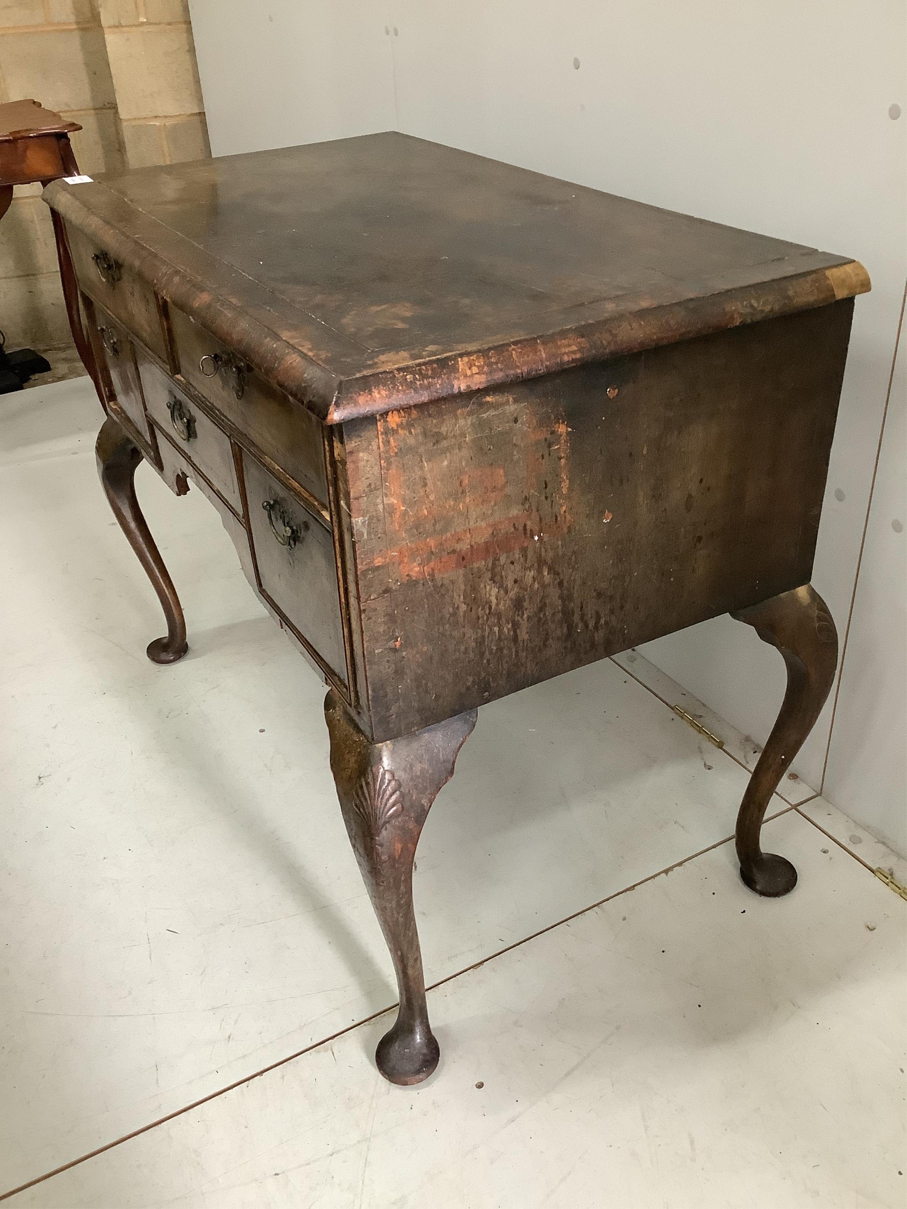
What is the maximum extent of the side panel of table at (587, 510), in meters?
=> 0.553
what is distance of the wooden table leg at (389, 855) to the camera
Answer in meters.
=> 1.762
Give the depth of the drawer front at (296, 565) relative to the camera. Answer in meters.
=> 1.777
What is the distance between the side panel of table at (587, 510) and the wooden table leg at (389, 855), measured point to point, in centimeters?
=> 42.7
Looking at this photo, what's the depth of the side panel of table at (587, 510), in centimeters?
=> 171.5
